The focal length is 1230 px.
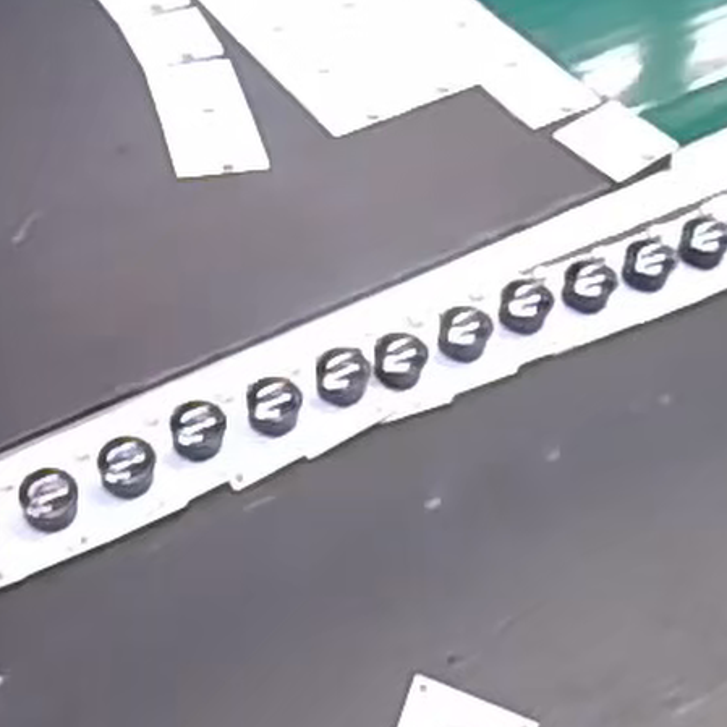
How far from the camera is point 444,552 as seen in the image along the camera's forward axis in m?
0.49

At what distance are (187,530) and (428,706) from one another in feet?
0.36

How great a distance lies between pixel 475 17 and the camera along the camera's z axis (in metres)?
0.71

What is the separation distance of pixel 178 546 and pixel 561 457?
16.1 centimetres

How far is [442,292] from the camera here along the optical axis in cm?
57.3

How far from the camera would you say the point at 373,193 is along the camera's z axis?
615 mm

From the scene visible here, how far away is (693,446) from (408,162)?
0.652 ft

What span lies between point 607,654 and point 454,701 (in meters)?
0.06

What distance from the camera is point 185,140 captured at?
613 mm

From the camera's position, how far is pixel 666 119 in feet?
2.22

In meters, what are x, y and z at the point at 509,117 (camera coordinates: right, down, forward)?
(0.074, -0.129, 0.658)

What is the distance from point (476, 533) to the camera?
49.4 cm

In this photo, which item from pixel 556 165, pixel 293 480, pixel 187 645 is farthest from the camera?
pixel 556 165

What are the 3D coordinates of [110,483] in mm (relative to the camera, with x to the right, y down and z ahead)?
(-99, 47, 475)

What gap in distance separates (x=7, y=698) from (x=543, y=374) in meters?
0.26

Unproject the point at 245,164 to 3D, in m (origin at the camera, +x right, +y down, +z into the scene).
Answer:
(-0.059, -0.100, 0.611)

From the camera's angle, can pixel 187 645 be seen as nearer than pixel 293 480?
Yes

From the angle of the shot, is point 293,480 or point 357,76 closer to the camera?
point 293,480

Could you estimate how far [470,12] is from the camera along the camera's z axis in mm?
713

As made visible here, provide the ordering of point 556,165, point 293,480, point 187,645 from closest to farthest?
1. point 187,645
2. point 293,480
3. point 556,165

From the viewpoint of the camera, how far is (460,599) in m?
0.47

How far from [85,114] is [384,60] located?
0.555ft
